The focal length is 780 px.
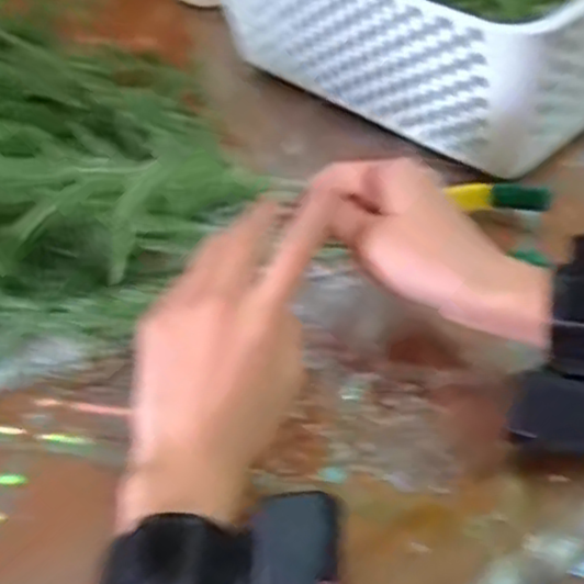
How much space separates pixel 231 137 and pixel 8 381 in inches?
9.59

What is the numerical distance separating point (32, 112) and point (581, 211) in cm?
36.4

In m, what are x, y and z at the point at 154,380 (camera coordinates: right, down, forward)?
(-0.062, 0.040, 0.356)

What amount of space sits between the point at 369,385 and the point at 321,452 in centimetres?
4.7

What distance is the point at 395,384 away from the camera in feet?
1.33

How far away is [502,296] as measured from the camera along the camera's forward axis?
1.157ft

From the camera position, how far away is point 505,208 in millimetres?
473

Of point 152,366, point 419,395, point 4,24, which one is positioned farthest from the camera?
point 4,24

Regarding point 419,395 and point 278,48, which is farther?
point 278,48

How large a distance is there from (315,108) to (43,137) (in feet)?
0.64

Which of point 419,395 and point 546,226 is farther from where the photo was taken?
point 546,226

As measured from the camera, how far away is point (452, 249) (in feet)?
1.20

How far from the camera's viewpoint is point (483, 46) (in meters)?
0.43

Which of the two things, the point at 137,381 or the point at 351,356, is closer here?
the point at 137,381

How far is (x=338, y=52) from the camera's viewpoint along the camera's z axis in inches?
21.15

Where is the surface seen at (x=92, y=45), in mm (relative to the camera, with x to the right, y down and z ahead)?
(-167, -207, 681)

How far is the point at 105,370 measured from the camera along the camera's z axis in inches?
17.25

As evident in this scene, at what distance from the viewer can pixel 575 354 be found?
349 millimetres

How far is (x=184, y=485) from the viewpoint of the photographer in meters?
0.33

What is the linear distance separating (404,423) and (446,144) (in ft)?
0.69

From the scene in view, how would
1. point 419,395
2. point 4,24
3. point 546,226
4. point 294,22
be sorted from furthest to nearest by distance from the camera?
point 4,24 → point 294,22 → point 546,226 → point 419,395

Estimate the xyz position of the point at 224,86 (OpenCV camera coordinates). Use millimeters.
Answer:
(-52, -161, 625)

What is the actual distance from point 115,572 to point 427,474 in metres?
0.15
